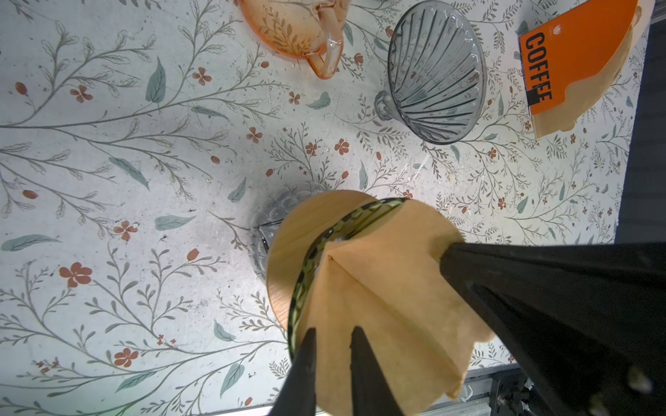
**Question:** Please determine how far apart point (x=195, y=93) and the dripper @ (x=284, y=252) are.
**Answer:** 16.8 cm

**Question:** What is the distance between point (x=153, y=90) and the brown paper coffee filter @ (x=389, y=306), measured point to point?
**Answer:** 24.5 cm

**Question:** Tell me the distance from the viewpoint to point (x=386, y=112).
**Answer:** 28.0 cm

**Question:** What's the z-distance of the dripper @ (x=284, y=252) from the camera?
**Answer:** 13.9 cm

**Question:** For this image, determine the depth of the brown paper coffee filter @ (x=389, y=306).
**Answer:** 14.4 cm

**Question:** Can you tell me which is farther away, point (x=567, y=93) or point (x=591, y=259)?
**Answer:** point (x=567, y=93)

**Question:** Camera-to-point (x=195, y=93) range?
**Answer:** 20.9 cm

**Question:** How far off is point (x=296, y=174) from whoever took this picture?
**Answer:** 24.6 cm

